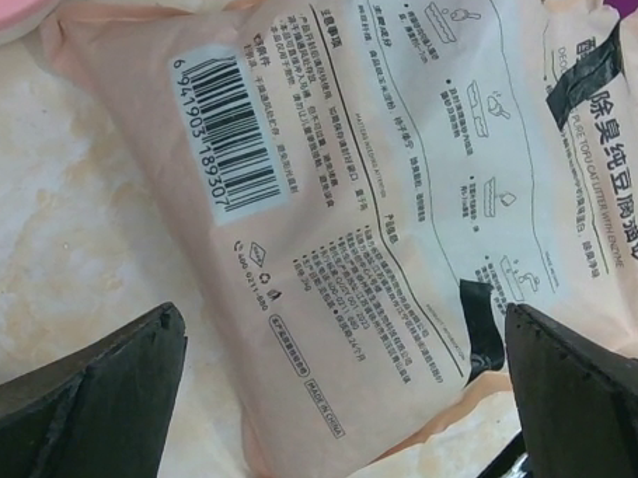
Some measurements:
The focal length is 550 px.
Compared with point (626, 346), is point (417, 23) farther from the camera? Write 1 for yes and 0 for no.
Answer: 0
Which has the lower depth value, point (452, 103) or point (44, 241)?
Answer: point (452, 103)
How far are point (44, 241) and point (462, 209) from each other? Roughly is fine. Write numbers in words.
Answer: twenty centimetres
Could you estimate how far point (260, 386) is from the camera? Roughly is fine. Write numbers in words.
Answer: twenty-four centimetres
What's the camera's distance to point (581, 67)? Roughly is fine. Write numbers in words.
Answer: twenty-four centimetres
Tell me the distance between the camera and point (462, 209). Roughly is fine. Write numbers in words.
Answer: twenty-five centimetres
Roughly how far is point (417, 23) from point (626, 346) in the actual scene? Roughly is fine. Write numbers in words.
Answer: twenty centimetres
